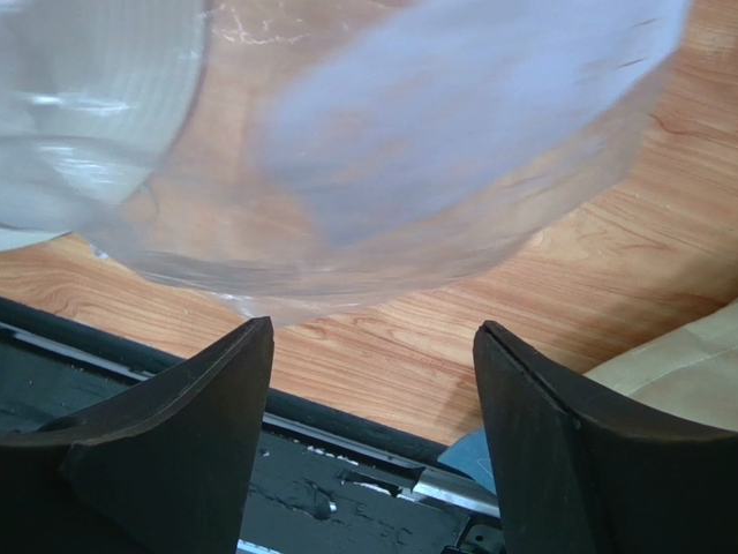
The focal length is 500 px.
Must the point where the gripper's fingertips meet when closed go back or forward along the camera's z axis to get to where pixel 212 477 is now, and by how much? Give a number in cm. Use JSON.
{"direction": "back", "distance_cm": 5.1}

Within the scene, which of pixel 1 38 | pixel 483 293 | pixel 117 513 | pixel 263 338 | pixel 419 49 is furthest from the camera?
pixel 483 293

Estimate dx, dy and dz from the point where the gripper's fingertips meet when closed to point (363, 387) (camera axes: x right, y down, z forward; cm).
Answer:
(-0.4, 6.1, 20.3)

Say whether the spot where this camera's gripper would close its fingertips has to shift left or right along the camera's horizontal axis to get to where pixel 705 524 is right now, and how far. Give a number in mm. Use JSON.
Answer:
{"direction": "right", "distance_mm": 34}

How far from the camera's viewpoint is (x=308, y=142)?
29.2cm

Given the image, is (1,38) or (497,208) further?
(497,208)

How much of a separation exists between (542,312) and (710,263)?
10.0 centimetres

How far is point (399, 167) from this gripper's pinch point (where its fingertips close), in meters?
0.16

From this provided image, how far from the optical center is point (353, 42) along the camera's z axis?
10.55 inches

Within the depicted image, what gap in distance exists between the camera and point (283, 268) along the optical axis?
1.064 feet

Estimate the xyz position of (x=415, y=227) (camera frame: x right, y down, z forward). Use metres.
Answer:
(0.029, -0.030, 0.304)

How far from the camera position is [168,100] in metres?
0.28

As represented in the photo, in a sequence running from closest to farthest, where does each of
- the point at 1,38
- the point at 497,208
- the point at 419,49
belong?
the point at 1,38 → the point at 419,49 → the point at 497,208

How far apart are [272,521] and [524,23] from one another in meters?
0.40

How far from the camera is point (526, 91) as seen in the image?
26.7 centimetres

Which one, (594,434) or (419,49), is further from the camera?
(419,49)

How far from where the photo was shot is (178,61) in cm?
27.2

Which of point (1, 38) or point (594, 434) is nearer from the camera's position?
point (594, 434)

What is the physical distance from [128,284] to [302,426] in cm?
16.1

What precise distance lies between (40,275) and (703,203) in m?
0.43

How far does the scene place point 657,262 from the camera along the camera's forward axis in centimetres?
29.4

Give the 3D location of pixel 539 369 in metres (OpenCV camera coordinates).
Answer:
(0.035, 0.019, 0.103)

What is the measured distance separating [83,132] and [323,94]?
0.14 metres

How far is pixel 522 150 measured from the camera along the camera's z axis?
0.917 feet

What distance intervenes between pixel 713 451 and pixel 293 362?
0.32 meters

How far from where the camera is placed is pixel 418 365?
341 millimetres

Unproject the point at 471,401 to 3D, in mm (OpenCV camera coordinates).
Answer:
(71, 87, 346)
